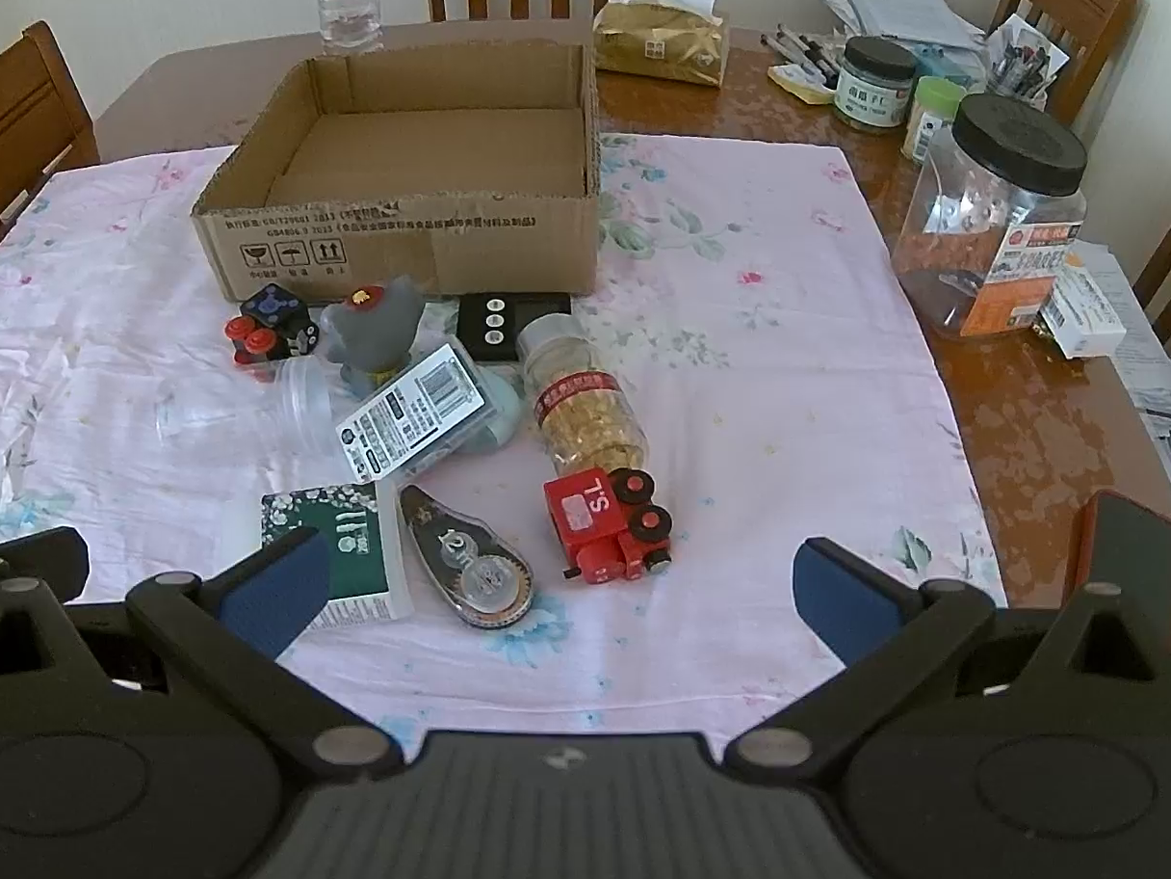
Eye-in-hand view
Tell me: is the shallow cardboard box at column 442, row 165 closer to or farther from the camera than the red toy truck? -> Farther.
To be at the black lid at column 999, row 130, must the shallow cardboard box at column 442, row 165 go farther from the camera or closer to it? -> Closer.
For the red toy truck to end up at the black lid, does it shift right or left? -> Right.
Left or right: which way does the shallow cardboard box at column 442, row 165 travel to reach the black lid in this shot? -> Right.
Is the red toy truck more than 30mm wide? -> Yes.
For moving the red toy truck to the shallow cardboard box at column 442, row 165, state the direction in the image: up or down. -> Up.
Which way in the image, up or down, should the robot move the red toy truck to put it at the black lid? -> Up.
